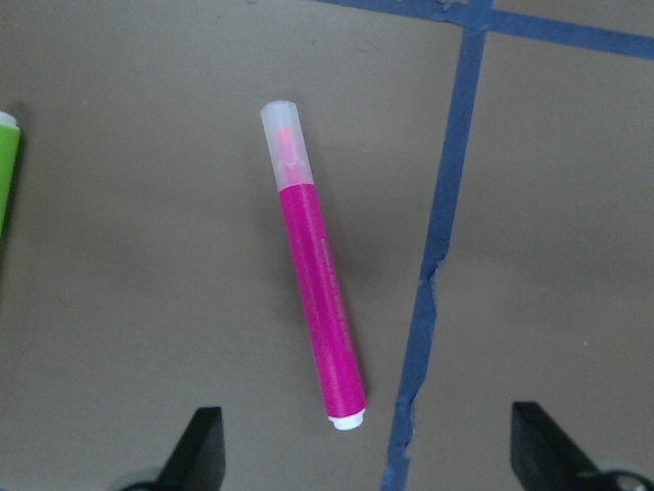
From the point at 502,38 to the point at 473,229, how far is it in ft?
0.279

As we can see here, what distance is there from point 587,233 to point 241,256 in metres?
0.147

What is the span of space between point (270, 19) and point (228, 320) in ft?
0.436

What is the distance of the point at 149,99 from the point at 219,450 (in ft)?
0.490

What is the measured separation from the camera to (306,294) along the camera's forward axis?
0.633ft

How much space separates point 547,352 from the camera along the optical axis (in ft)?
0.649

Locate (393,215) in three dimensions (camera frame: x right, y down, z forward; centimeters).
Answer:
(2.8, -1.3, 20.3)

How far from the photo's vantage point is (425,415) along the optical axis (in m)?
0.197

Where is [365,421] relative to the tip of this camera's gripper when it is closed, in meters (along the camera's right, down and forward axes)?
(0.003, 0.016, 0.038)

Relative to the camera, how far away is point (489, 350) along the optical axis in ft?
0.651

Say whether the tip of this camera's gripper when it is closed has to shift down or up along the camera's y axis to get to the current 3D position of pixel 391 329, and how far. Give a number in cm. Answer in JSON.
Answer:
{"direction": "up", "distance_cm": 2.2}

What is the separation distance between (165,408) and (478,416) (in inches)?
5.15

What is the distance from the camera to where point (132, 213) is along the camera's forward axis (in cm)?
20.5

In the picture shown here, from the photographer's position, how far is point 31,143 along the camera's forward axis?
209 mm

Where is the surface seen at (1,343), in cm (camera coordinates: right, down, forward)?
(-14.1, 4.2, 20.3)

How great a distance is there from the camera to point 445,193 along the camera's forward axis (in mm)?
203

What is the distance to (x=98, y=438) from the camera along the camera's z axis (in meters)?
0.199

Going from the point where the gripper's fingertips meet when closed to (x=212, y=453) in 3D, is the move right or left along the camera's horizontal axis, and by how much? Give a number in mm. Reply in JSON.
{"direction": "left", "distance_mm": 44}

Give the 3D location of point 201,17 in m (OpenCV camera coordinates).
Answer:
(-0.057, -0.101, 0.211)

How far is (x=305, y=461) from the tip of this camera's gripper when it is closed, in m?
0.053

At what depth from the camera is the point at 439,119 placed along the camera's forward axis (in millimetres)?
206

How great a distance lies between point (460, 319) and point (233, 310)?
96 mm
